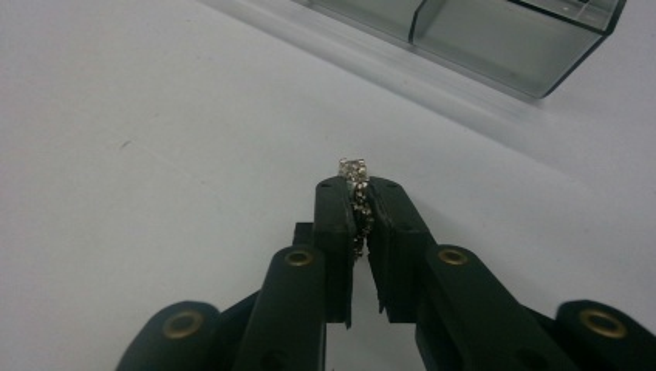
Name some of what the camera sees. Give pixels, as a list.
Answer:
- tiny sparkly ring (353, 167)

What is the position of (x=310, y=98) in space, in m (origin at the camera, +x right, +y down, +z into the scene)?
(-0.008, -0.041, 0.154)

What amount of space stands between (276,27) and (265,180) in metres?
0.084

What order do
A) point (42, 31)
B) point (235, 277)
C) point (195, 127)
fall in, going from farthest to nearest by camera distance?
1. point (42, 31)
2. point (195, 127)
3. point (235, 277)

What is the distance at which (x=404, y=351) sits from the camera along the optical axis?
11.5cm

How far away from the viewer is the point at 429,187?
136mm

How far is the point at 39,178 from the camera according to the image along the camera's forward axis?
0.145 m

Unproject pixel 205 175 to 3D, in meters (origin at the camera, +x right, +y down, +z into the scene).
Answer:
(-0.052, -0.005, 0.142)

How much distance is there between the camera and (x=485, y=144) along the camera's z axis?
0.467 feet

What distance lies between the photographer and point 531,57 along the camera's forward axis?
0.412 ft

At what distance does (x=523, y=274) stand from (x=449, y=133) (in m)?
0.063

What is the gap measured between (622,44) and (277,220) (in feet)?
0.594

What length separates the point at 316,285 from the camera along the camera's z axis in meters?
0.062

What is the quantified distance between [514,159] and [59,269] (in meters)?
0.188

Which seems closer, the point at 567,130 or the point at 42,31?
the point at 567,130

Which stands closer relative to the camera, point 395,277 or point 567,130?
point 395,277

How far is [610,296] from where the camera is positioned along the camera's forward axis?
11.9 centimetres

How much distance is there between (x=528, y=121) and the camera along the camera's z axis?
0.477 feet
